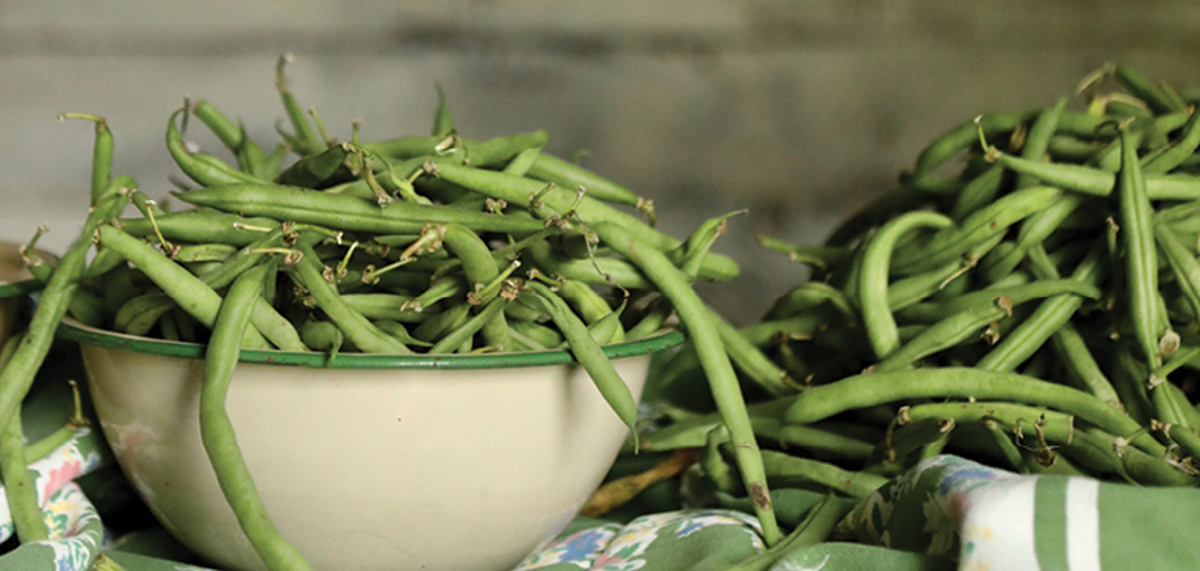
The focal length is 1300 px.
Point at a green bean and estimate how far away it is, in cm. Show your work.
Pixel: (961, 388)
Opposite edges: (801, 395), (1161, 448)
Size in pixels = √((1161 - 801)² + (448 - 395)²) = 364 px
Real size ≈ 13.5 cm
Depth = focal length × real size / size in pixels = 1300 × 13.5 / 364 = 48.2 cm
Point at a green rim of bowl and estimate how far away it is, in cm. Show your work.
Pixel: (359, 362)
Opposite edges: (58, 333), (678, 343)
Size in pixels = √((678 - 58)² + (343 - 333)²) = 620 px
Real size ≈ 19.5 cm
Depth = focal length × real size / size in pixels = 1300 × 19.5 / 620 = 40.9 cm
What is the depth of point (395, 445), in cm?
41.4
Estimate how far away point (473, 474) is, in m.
0.426
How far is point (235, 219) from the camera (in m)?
0.430
